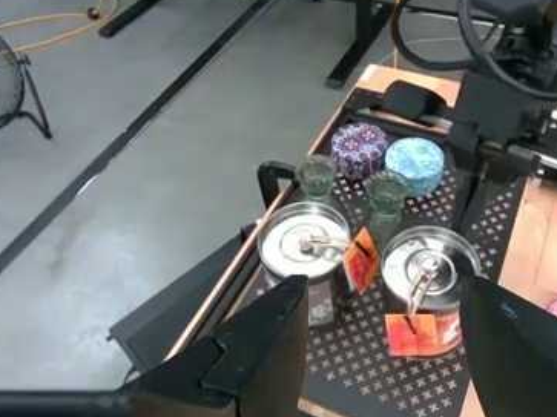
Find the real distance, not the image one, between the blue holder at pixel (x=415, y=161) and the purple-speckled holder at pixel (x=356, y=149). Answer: Around 0.06 m.
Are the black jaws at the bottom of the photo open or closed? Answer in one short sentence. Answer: The jaws are open.
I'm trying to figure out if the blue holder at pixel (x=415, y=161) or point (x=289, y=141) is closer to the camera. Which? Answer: the blue holder at pixel (x=415, y=161)
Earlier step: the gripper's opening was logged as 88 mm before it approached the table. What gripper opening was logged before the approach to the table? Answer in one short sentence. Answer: The logged gripper opening was 88 mm.
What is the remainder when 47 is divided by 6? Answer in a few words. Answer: The remainder is five
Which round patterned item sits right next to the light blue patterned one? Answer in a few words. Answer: The purple patterned one
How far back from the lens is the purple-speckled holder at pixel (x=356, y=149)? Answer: Close to 0.53 m.
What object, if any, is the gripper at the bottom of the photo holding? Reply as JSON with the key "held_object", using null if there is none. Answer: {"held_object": null}
